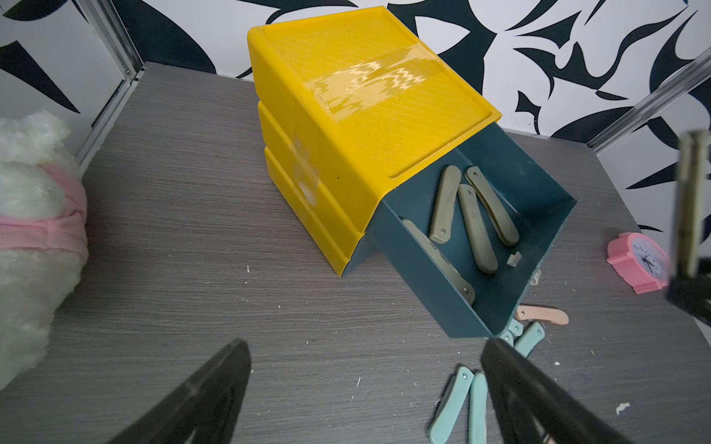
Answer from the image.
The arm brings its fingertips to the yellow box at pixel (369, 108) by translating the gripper 6 millimetres right, 66 millimetres up and 174 millimetres forward.
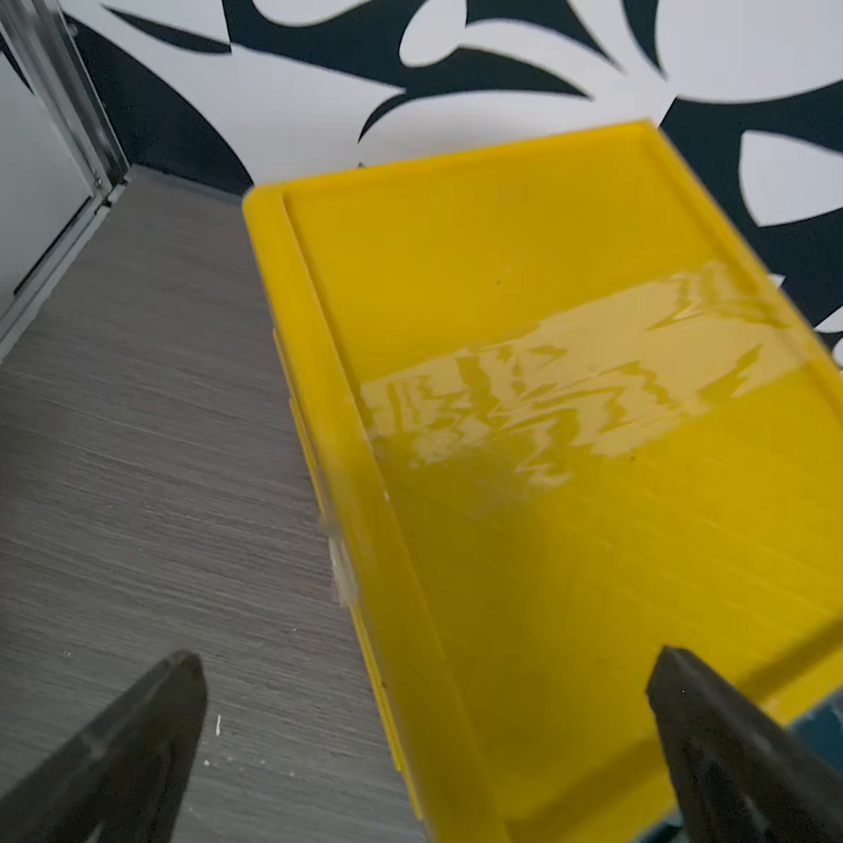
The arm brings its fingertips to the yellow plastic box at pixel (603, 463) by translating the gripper 56 millimetres right, 10 millimetres up and 59 millimetres forward.
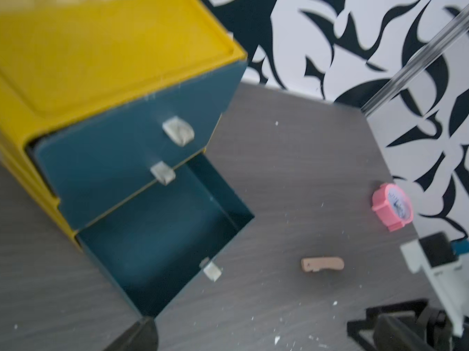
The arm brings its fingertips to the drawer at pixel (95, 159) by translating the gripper 116 millimetres left, 39 millimetres up and 95 millimetres forward.
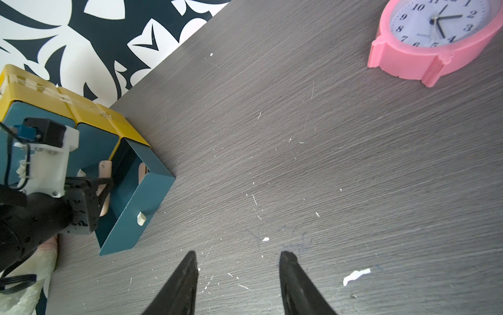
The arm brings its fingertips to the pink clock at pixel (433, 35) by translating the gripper 201 millimetres right, 114 millimetres up and 161 millimetres forward.
